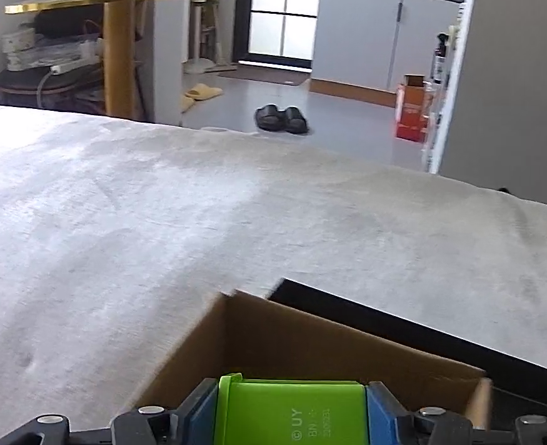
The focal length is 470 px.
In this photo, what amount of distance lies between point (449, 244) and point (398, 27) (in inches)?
91.93

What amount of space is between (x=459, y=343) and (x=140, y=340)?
0.249 m

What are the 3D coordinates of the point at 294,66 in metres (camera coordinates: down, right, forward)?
(-1.151, 0.147, 3.285)

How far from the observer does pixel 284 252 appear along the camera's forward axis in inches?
19.25

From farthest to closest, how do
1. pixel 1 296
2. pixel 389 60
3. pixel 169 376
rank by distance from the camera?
pixel 389 60 > pixel 1 296 > pixel 169 376

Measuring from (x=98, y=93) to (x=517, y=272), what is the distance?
1365 mm

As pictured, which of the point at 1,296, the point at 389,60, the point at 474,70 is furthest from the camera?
the point at 389,60

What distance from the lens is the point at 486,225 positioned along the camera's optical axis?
58.2 centimetres

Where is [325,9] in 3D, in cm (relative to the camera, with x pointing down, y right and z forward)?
(-129.6, 29.8, 260.4)

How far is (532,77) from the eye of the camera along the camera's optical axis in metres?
1.332

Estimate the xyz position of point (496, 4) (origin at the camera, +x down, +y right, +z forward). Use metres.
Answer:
(-0.731, 0.706, 1.270)

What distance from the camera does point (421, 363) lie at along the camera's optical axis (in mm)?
225

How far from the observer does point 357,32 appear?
2.600 meters

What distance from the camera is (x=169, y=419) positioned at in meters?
0.093

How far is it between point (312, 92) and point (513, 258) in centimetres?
247.3

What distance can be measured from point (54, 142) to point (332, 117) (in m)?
1.852

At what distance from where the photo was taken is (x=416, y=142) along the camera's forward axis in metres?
2.182

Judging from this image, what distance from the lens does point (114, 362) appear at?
328mm

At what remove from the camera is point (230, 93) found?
2.708 m

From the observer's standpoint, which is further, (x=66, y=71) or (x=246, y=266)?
(x=66, y=71)

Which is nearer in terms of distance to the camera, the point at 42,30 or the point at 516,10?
the point at 516,10

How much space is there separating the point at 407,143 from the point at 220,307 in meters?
2.099
